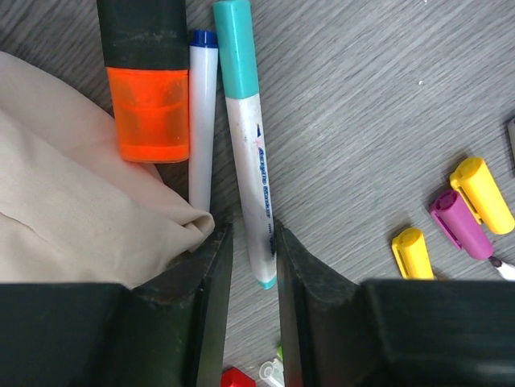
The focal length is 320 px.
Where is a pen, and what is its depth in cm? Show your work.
Pixel: (248, 161)
Opposite edges: (232, 146), (264, 142)
Apparent size = √((264 - 232)² + (146 - 142)²) = 32 px
Physical size ≈ 1.2 cm
Depth = focal length × physical size / apparent size = 320 × 1.2 / 32 = 12.0 cm
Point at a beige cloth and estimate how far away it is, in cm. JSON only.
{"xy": [64, 201], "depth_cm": 8.4}
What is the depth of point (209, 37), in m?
0.104
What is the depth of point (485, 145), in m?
0.133
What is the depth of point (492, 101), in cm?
12.4
